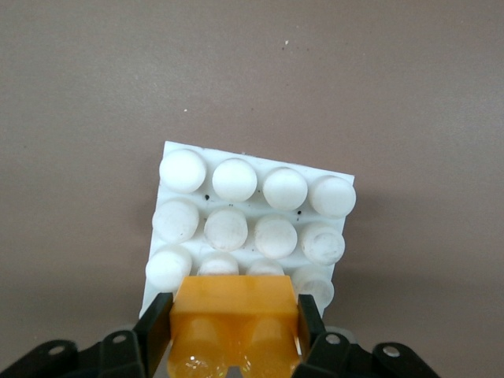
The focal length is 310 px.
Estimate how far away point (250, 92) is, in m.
0.199
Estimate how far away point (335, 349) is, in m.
0.107
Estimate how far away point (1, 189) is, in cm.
19.6
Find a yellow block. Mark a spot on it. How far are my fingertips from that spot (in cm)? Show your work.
Where the fingertips would meet: at (235, 307), depth ≈ 16.4 cm
Yellow block: at (231, 320), depth ≈ 14.2 cm
Ahead = object depth - fingertip depth = 14.2 - 16.4 = -2.2 cm
Right of the fingertips ≈ 0.0 cm
Down from the fingertips ≈ -0.2 cm
Total distance = √(ahead² + right² + down²) = √((-2.2)² + 0.0² + (-0.2)²) = 2.2 cm
